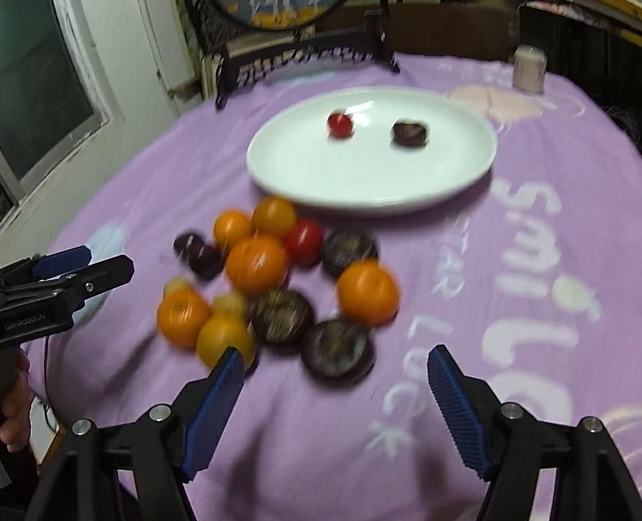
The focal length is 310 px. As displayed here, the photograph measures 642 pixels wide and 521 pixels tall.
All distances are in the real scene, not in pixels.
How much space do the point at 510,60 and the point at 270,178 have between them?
1211mm

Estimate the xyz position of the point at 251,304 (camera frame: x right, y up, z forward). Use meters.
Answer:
(-0.047, -0.029, 0.201)

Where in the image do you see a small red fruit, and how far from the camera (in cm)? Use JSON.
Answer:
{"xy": [341, 124], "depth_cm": 31.9}

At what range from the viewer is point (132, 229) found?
306 millimetres

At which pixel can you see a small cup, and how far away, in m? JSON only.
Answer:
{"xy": [530, 68], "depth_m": 0.370}

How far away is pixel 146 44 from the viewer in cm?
100.2

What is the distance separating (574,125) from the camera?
0.998ft

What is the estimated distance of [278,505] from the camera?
0.117 metres

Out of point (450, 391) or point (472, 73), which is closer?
point (450, 391)

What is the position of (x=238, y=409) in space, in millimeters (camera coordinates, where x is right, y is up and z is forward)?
(-50, -87, 160)

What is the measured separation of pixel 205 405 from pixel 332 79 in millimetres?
633

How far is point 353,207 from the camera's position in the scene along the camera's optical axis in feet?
0.702

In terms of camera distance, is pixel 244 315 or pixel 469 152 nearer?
pixel 244 315

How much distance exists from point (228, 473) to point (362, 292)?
0.129 metres

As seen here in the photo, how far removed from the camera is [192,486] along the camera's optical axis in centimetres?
12.7

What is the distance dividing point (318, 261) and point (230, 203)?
0.130m

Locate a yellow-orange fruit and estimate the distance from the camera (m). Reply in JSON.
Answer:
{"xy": [221, 336], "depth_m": 0.163}

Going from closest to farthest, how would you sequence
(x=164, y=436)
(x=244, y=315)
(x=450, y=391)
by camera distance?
(x=164, y=436), (x=450, y=391), (x=244, y=315)

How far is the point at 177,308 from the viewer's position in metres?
0.180

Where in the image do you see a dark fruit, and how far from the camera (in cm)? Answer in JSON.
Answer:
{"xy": [409, 133], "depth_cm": 28.8}

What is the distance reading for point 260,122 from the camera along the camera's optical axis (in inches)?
17.02

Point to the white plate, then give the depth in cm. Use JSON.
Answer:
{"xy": [371, 186], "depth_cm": 26.6}
